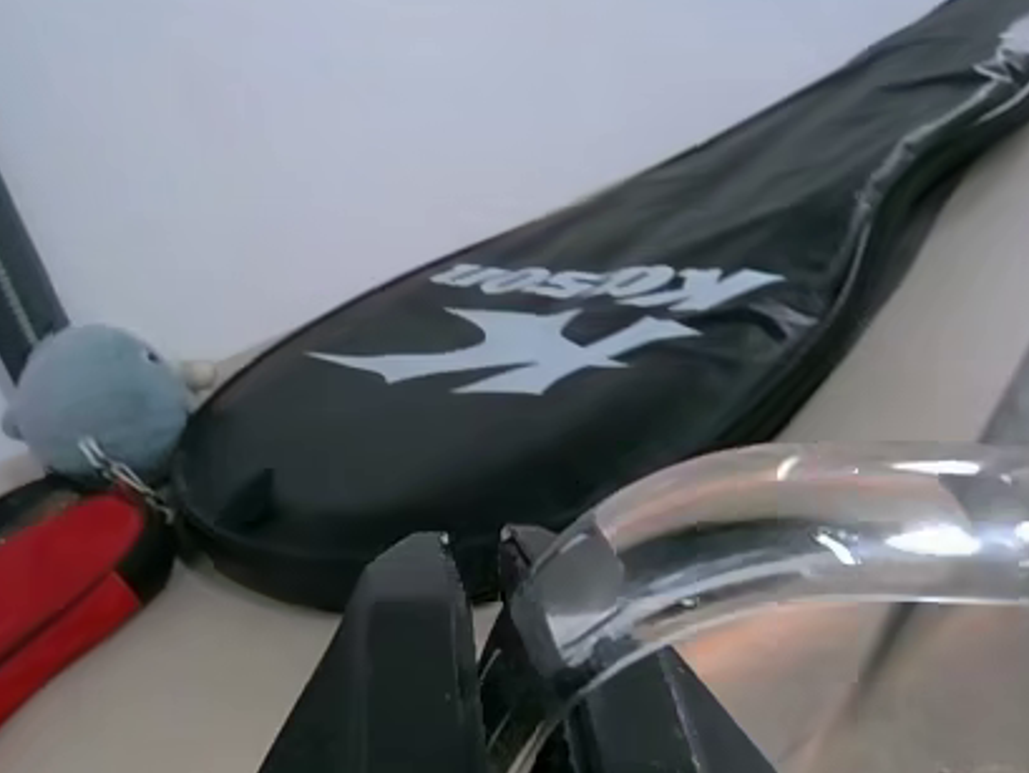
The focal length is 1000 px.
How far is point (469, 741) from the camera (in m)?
0.064
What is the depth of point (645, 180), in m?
0.510
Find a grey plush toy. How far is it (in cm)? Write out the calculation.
Position in the image: (99, 404)
Endpoints: (72, 476), (134, 335)
Size in the image = sqrt((134 - 72)^2 + (476 - 335)^2) = 154 px
Actual size ≈ 6.2 cm
Depth = focal length * actual size / size in the image = 1000 * 6.2 / 154 = 40.3 cm
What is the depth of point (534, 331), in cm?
38.5
